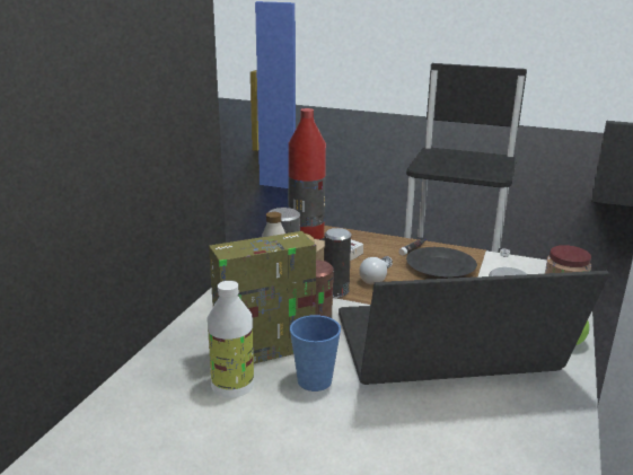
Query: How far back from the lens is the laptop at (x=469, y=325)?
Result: That's 0.955 meters.
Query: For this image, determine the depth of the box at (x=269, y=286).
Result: Approximately 1.024 meters.
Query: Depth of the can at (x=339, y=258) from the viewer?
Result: Close to 1.245 meters.
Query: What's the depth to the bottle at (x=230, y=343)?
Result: 0.947 meters or so.
